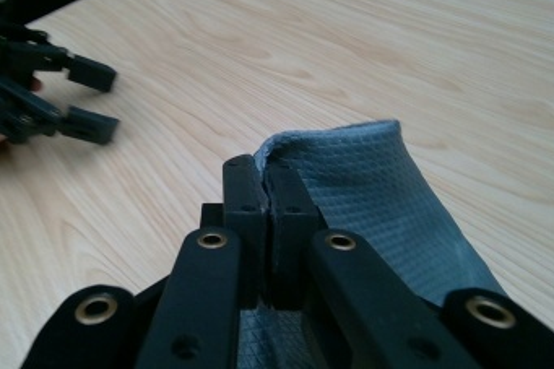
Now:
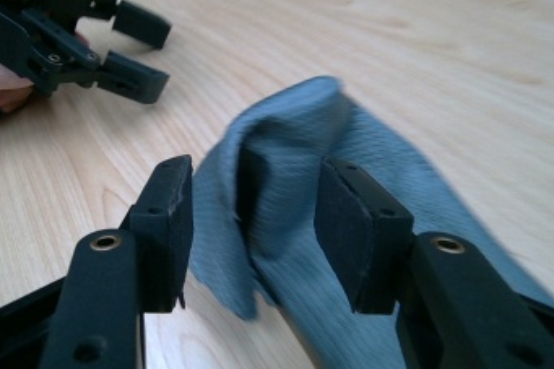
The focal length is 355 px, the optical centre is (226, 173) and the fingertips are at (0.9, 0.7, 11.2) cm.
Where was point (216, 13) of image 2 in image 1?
[158, 64]
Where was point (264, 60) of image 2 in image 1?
[197, 107]
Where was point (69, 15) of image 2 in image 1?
[25, 71]
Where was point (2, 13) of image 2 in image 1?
out of view
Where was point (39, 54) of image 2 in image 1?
[13, 116]
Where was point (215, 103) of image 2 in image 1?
[156, 144]
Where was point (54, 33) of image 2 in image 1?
[22, 95]
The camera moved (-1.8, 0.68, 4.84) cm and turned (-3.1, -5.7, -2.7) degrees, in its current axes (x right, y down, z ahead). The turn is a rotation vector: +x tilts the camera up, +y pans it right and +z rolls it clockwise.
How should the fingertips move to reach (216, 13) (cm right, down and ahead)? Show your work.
Match in image 1: (158, 64)
Lens distortion: small
Without the rotation = (158, 64) rotated by (3.1, 5.7, 2.7) degrees = (199, 42)
Parallax in y = 42 - 13 = 29 px
Pixels from centre = 42 - 173 = -131 px
Depth = (focal length * move down - pixels from centre * move ahead) / parallax = (355 * 0.68 - (-131) * 4.84) / 29 = (241.4 - (-634.04)) / 29 = 875.44 / 29 = 30.2 cm
Right of the camera = (x - centre x) * depth / focal length = (216 - 226) * 30.2 / 355 = -0.9 cm
Down from the camera = (y - centre y) * depth / focal length = (13 - 173) * 30.2 / 355 = -13.6 cm
Offset = (right, down, depth) - fingertips = (-0.9, -13.6, 30.2) - (0.9, 0.7, 11.2) = (-1.8, -14.3, 19.0) cm
Between the fingers? no
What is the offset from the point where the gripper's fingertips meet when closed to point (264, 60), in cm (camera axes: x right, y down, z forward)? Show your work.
Match in image 1: (197, 107)
Lens distortion: small
Without the rotation = (197, 107) rotated by (3.1, 5.7, 2.7) degrees = (236, 87)
Parallax in x = 236 - 264 = -28 px
Pixels from centre = 236 - 226 = 10 px
Depth = (focal length * move right - pixels from centre * move ahead) / parallax = (355 * (-1.8) - 10 * 4.84) / (-28) = (-639 - 48.4) / (-28) = -687.4 / (-28) = 24.6 cm
Right of the camera = (x - centre x) * depth / focal length = (264 - 226) * 24.6 / 355 = 2.6 cm
Down from the camera = (y - centre y) * depth / focal length = (60 - 173) * 24.6 / 355 = -7.8 cm
Offset = (right, down, depth) - fingertips = (2.6, -7.8, 24.6) - (0.9, 0.7, 11.2) = (1.7, -8.5, 13.4) cm
Between the fingers? no
